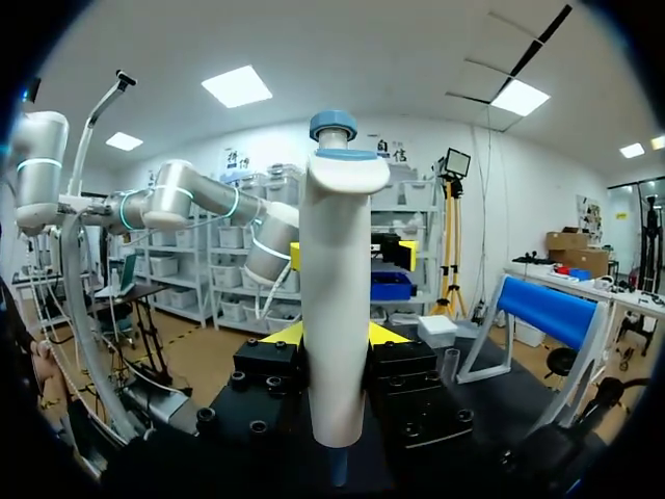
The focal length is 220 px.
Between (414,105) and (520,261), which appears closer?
(520,261)

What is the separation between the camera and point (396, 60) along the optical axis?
137.6 centimetres

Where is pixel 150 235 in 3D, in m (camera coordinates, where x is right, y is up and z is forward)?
(-2.740, 0.110, 2.344)

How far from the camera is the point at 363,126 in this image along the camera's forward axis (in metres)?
2.418

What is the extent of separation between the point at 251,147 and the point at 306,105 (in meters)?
0.930

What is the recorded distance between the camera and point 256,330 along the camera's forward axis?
2.081 meters

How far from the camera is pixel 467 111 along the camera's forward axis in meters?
1.978

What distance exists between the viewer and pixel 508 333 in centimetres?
37.4

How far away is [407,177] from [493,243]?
1391 mm

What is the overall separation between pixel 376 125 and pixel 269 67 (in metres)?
1.460

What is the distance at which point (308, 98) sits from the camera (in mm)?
2063

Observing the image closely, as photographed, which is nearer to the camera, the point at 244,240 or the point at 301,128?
the point at 244,240

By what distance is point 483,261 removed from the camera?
2.264 metres

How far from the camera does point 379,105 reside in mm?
2182

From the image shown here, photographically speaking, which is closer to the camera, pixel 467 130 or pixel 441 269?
pixel 441 269

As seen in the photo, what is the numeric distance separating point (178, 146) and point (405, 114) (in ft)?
11.789

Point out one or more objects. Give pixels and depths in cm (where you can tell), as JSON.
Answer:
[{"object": "pipette", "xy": [338, 313], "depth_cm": 7.2}, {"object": "clear glass tube", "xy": [449, 364]}]

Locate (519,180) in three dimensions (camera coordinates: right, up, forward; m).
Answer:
(2.546, 0.876, 2.187)
